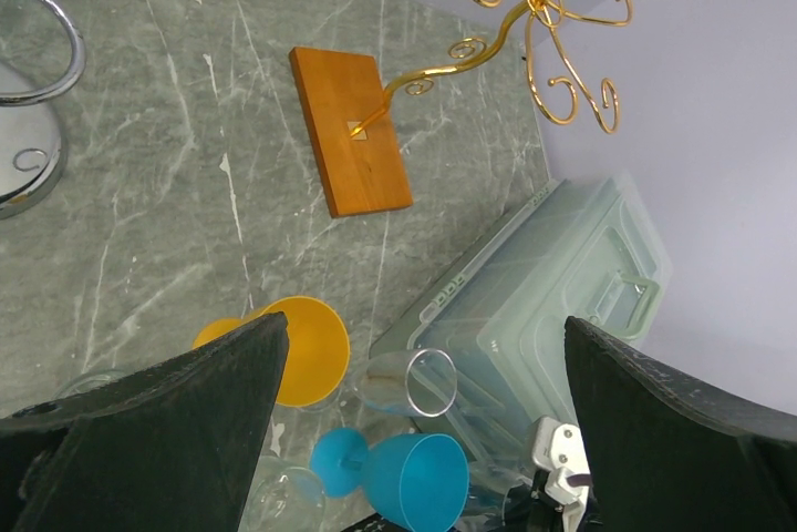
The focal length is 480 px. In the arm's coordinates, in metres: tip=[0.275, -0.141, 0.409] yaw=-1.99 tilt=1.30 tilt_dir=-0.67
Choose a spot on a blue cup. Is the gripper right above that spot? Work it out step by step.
Blue cup: pixel (397, 476)
Spot straight below the gripper: (150, 385)
Offset right in the image ≈ 0.169 m
Offset up in the image ≈ -0.072 m
Image right, in the arm's axes = (cos(yaw), sin(yaw)) = (cos(-1.99), sin(-1.99)) = (-0.407, -0.913)
Image up, in the arm's axes = (-sin(yaw), cos(yaw)) = (0.913, -0.407)
Move = offset right · image right + offset up · image up = 0.169 · (-0.407, -0.913) + (-0.072) · (0.913, -0.407) = (-0.135, -0.125) m
New position = tip + move = (0.275, -0.141) + (-0.135, -0.125) = (0.140, -0.266) m
Length of the move = √((-0.135)² + (-0.125)²) = 0.184 m
Lined up (within 0.02 m)? 0.184 ≥ 0.02, so no
